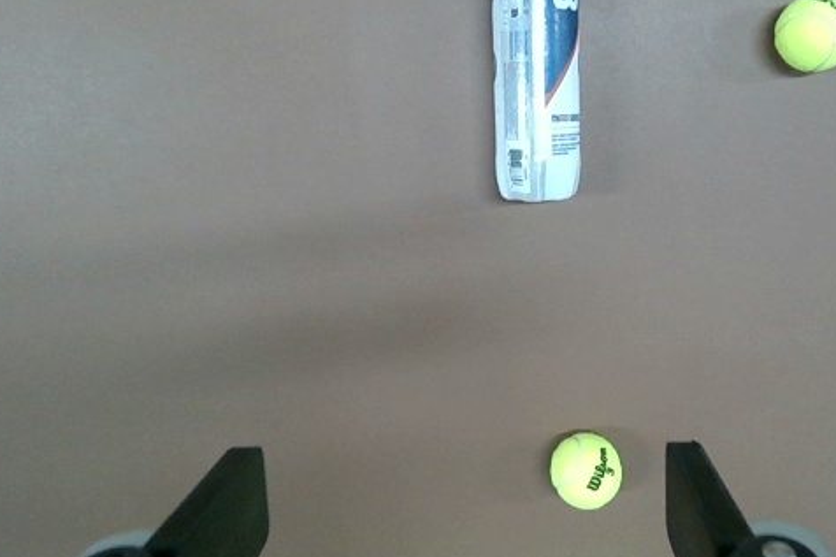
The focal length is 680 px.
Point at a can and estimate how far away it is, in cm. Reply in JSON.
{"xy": [536, 97], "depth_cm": 56.4}
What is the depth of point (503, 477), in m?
0.685
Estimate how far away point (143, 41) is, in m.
0.622
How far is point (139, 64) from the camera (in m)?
0.625
